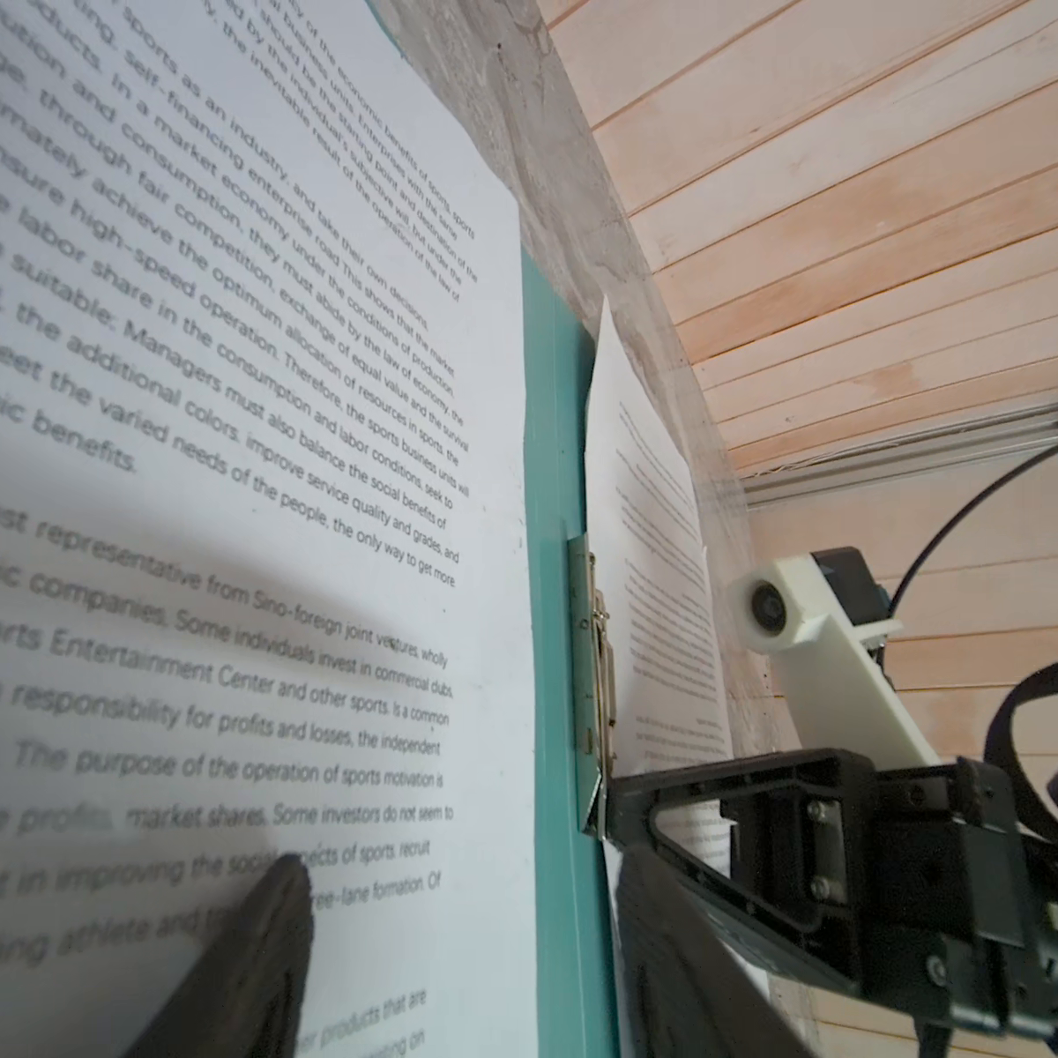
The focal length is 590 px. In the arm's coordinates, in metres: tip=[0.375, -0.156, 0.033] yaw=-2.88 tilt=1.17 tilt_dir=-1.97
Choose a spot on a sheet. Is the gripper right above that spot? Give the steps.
Sheet: at (81, 589)
Going straight down, the gripper lands at: (342, 873)
Error right in the picture ≈ -0.052 m
Error up in the picture ≈ 0.037 m
Picture right, in the arm's axes = (cos(yaw), sin(yaw)) = (cos(-2.88), sin(-2.88)) = (-0.966, -0.259)
Picture up, in the arm's axes = (-sin(yaw), cos(yaw)) = (0.259, -0.966)
Move = error right × picture right + error up × picture up = -0.052 × (-0.966, -0.259) + 0.037 × (0.259, -0.966) = (0.060, -0.022) m
Target = tip + move = (0.375, -0.156) + (0.060, -0.022) = (0.435, -0.178) m
Length of the move = √(0.060² + (-0.022)²) = 0.064 m
Lined up (within 0.02 m)? 0.064 ≥ 0.02, so no
